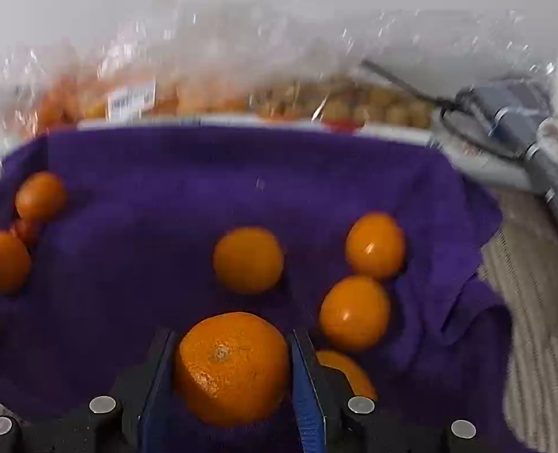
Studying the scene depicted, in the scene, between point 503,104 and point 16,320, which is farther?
point 503,104

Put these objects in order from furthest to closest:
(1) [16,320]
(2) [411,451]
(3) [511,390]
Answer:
1. (1) [16,320]
2. (3) [511,390]
3. (2) [411,451]

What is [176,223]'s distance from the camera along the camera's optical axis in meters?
0.212

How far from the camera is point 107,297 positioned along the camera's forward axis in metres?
0.172

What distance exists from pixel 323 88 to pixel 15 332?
291mm

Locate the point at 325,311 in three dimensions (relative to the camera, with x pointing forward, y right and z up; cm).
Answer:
(14.4, 2.0, -3.6)

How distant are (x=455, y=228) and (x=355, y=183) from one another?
7.3 cm

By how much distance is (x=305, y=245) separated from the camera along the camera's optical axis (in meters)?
0.194

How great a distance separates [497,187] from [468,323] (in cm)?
16.5

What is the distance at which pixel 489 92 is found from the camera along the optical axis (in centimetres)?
23.8

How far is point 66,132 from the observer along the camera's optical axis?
0.250m

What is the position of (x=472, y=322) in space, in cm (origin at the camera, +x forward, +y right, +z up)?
(12.9, 8.3, -3.8)

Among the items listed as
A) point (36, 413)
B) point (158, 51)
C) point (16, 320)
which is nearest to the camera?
point (36, 413)

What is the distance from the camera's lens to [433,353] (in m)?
0.143

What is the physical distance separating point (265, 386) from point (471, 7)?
1.106ft

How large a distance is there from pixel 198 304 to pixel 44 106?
0.912 ft

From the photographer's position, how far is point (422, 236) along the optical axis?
0.608 ft

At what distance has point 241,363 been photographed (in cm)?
9.7

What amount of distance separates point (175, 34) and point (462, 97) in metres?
0.272

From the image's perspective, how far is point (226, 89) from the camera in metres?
0.286

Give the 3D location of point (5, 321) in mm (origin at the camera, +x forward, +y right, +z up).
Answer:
(155, -161, -55)

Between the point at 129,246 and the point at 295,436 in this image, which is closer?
the point at 295,436

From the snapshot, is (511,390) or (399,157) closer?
(511,390)
